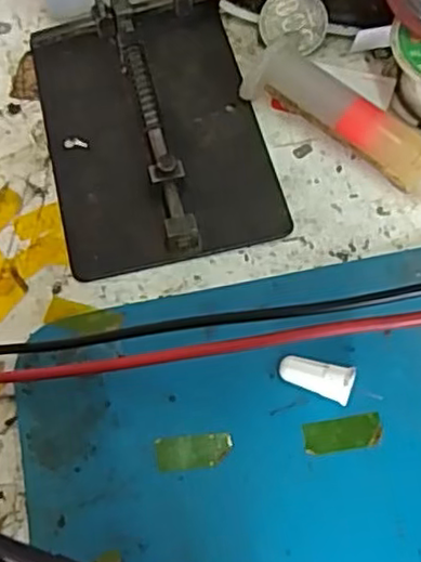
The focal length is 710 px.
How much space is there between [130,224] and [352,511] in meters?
0.120

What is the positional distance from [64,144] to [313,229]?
0.100m

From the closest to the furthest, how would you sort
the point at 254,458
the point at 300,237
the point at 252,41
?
1. the point at 254,458
2. the point at 300,237
3. the point at 252,41

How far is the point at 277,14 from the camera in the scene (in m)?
0.290

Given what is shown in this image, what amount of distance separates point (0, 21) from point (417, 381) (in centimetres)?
22.3

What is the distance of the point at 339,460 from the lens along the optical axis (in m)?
0.218

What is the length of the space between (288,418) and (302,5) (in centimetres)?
16.7

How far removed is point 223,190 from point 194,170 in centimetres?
1.4

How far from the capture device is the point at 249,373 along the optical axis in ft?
0.754

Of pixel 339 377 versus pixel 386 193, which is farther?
pixel 386 193

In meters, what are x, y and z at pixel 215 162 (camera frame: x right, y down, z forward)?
(0.002, -0.044, 0.266)

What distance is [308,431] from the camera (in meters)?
0.223

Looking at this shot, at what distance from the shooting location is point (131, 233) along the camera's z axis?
251 millimetres

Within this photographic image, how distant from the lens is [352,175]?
0.266 metres

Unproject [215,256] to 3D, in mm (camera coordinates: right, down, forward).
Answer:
(2, -9, 249)

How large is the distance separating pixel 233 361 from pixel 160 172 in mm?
70

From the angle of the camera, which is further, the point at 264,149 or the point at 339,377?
the point at 264,149

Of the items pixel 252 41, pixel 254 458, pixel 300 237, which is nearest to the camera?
pixel 254 458

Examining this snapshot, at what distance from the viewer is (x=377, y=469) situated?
0.218 m

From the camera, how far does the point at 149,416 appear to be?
8.78 inches

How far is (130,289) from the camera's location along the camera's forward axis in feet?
0.803

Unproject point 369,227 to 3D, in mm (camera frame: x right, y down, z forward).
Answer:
(56, -19, 257)

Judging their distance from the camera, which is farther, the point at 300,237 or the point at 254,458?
the point at 300,237
